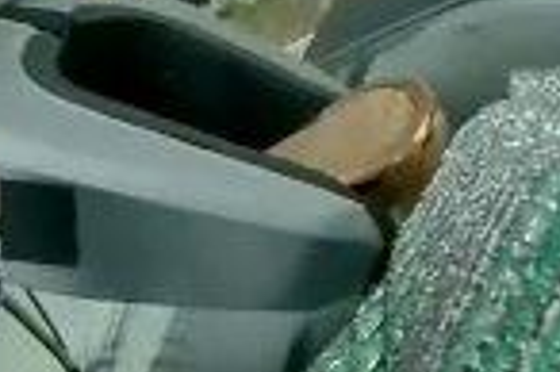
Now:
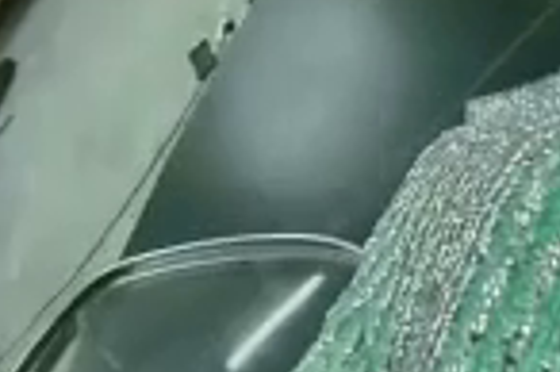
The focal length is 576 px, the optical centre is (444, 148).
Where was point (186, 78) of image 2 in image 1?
hidden
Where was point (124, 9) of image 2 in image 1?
hidden
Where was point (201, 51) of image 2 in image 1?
hidden
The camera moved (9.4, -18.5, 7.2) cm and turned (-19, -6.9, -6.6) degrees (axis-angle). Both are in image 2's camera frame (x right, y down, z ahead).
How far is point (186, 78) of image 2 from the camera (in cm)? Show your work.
Same point in image 1: hidden, so can't triangulate
Depth ~ 171.2 cm
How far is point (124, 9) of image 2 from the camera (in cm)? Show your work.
Same point in image 1: hidden, so can't triangulate
Depth ~ 213.2 cm
